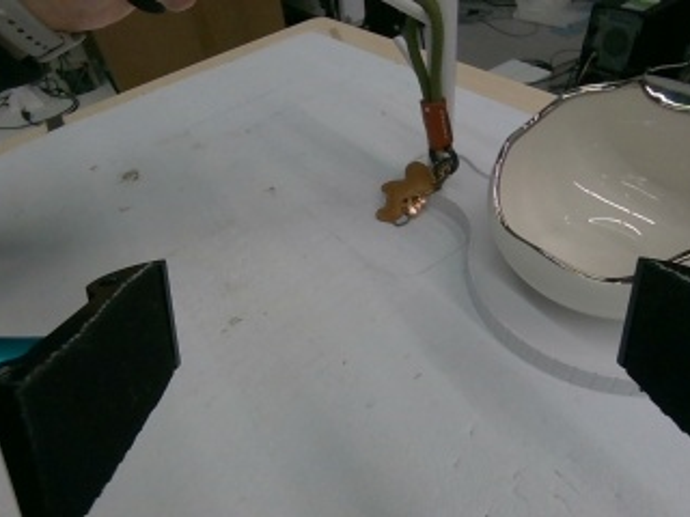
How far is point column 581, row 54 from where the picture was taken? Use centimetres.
Roughly 151.2 centimetres.

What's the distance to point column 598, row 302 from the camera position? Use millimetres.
Roughly 229 millimetres from the viewpoint.

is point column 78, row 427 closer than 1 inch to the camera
No

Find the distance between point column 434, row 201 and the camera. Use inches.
14.5 inches or so.

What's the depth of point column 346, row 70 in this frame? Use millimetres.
I'd say 575 millimetres.

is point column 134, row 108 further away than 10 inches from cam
Yes

